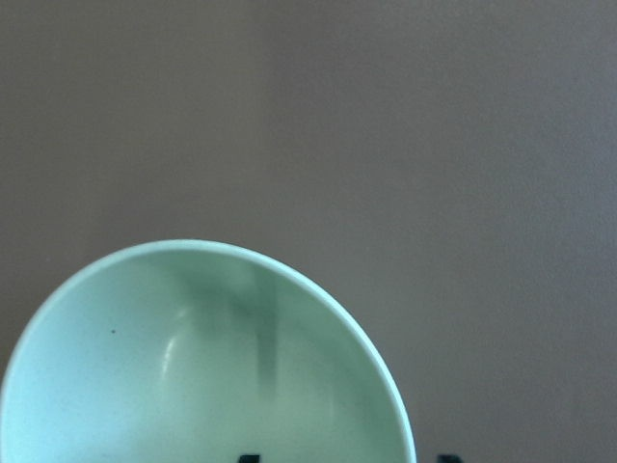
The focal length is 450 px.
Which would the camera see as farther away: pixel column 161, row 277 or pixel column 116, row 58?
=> That's pixel column 116, row 58.
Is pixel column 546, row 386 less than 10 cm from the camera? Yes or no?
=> no
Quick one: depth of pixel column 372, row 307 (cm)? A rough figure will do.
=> The camera is 18 cm from pixel column 372, row 307.
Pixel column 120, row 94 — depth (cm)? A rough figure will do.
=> 20 cm, roughly.
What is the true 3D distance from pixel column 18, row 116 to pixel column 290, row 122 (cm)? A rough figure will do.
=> The distance is about 13 cm.
